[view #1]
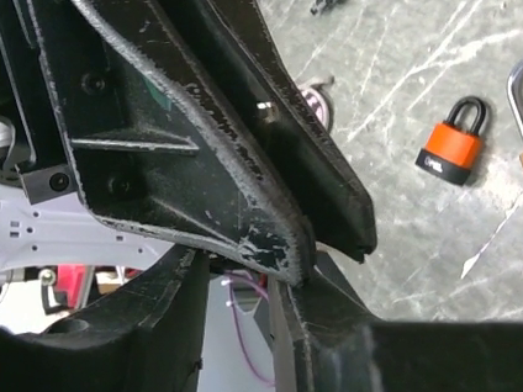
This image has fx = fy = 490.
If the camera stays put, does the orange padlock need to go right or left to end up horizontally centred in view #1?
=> Left.
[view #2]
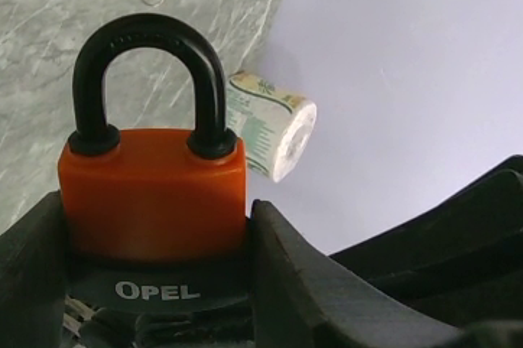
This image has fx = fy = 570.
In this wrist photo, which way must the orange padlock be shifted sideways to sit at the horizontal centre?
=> Right.
